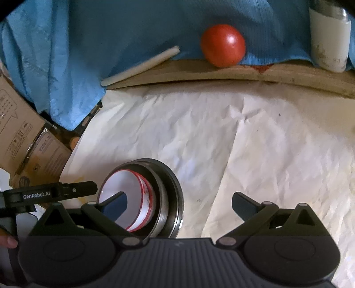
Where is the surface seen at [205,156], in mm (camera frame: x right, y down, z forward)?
(40, 5, 254)

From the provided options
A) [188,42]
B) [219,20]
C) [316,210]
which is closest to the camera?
[316,210]

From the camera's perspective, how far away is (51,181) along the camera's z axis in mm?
374

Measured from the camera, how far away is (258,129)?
232 mm

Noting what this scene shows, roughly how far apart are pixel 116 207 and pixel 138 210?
0.263 ft

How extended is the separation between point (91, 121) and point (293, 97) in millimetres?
481

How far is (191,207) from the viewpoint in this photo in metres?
0.226

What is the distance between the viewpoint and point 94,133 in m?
0.406

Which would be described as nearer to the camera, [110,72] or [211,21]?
[211,21]

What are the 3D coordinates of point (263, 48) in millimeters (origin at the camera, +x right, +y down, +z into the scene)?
(135, -171, 201)

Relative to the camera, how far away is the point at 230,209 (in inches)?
7.93

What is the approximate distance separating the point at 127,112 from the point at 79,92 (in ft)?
0.512

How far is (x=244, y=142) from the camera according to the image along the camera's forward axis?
0.234 meters

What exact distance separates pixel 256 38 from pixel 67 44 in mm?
363

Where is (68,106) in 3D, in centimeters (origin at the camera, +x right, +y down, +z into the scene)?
(-30.1, -12.8, 35.8)

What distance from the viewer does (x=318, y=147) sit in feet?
0.570

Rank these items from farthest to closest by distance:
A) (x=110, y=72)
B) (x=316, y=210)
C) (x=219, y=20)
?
(x=110, y=72)
(x=219, y=20)
(x=316, y=210)

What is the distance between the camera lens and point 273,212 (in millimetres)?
76

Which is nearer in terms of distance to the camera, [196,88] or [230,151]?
[230,151]

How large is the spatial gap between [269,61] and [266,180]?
17.4cm

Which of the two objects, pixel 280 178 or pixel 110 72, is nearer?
pixel 280 178

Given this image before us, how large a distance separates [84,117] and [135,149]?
0.822ft

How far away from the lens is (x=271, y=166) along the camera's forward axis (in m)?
0.201
